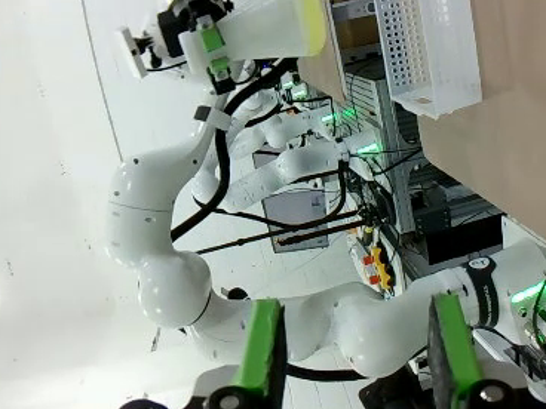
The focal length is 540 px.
depth of the flask @ (276, 24) (meters): 0.6
depth of the basket @ (422, 8) (meters): 0.6
depth of the spot at (0, 126) (meters): 4.0
